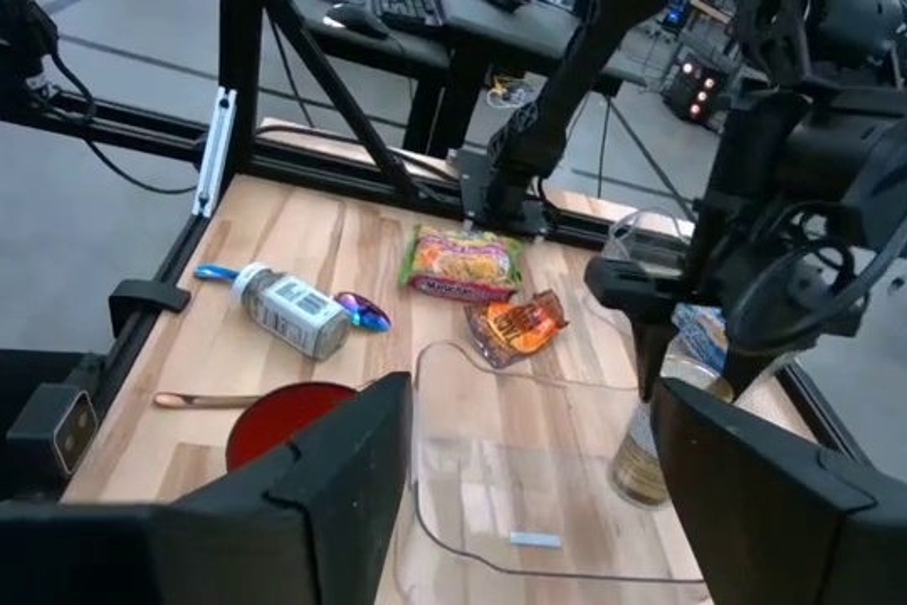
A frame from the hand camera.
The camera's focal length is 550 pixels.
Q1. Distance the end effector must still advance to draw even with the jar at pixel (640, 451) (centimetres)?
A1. 24.6

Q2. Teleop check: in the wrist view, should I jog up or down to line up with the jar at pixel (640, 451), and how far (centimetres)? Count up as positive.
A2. -18.8

